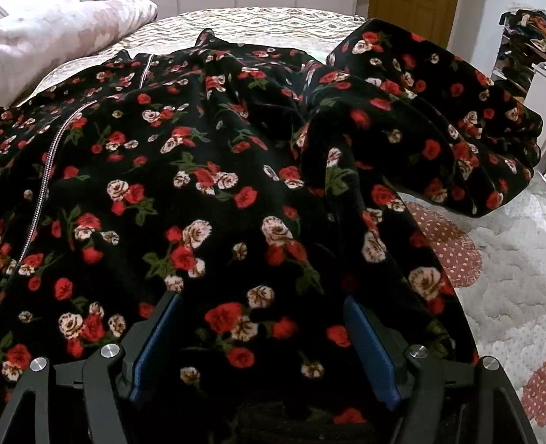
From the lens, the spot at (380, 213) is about 12.5 centimeters away.
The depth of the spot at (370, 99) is 13.5 centimeters.
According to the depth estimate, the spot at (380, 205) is 12.9 centimeters from the camera.
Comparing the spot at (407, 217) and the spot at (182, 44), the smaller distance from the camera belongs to the spot at (407, 217).
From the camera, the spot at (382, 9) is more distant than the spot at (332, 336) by 175.2 centimeters.
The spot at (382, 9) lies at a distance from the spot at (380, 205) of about 285.7 centimeters.
